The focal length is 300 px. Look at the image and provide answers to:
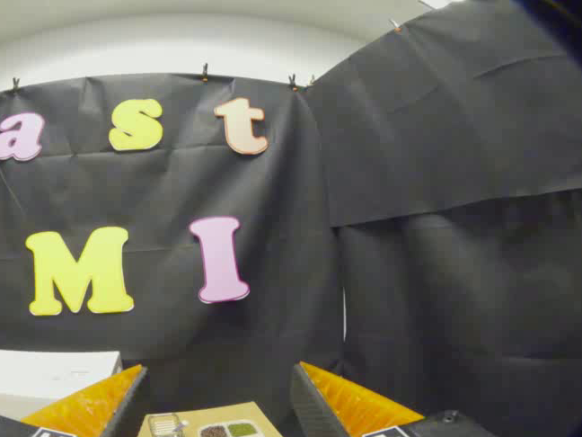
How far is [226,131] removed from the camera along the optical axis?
98.3cm

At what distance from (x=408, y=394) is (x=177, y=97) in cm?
140.5

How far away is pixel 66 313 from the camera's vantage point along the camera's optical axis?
608 millimetres

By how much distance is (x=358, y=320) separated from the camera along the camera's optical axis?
3.123ft

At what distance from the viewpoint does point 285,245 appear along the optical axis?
98.7 cm

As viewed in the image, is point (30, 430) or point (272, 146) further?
point (272, 146)

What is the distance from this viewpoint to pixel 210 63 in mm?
1072

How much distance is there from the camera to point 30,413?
237mm

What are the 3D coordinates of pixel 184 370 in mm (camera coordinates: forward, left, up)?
(728, 304, -532)

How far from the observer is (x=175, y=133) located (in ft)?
2.989

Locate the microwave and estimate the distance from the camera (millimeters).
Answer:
(28, 383), 298 millimeters

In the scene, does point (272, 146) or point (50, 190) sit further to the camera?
point (272, 146)

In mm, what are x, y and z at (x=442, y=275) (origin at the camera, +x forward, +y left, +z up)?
(708, -429, -152)

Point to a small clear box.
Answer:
[168,432]

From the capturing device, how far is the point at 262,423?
1.924 ft

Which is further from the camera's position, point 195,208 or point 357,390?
point 195,208

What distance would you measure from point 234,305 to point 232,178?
47.5 centimetres

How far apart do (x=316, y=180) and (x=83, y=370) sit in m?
1.010

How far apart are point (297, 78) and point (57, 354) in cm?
154.2
